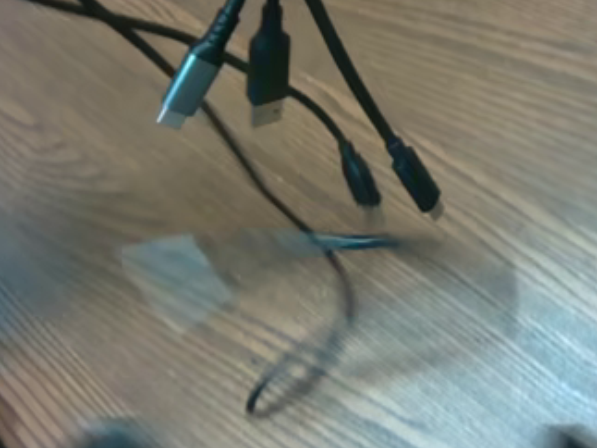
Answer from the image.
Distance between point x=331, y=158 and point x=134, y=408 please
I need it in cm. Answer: 23.3 cm
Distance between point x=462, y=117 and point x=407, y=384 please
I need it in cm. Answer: 19.5 cm
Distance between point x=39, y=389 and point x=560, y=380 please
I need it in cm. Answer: 38.0 cm
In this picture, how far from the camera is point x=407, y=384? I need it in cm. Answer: 38.1 cm
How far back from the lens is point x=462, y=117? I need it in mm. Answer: 432 mm
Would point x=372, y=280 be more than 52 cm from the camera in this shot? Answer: No
